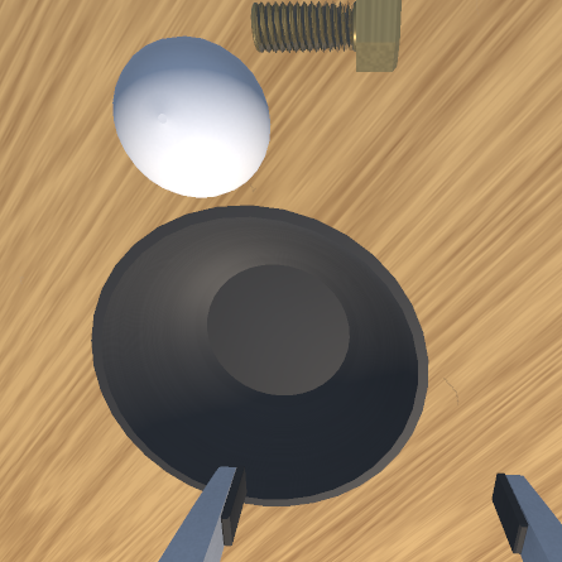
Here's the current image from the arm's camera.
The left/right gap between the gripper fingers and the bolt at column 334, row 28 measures 0.011 metres to the left.
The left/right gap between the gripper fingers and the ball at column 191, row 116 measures 0.043 metres to the left.
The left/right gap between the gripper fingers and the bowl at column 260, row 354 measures 0.039 metres to the left.
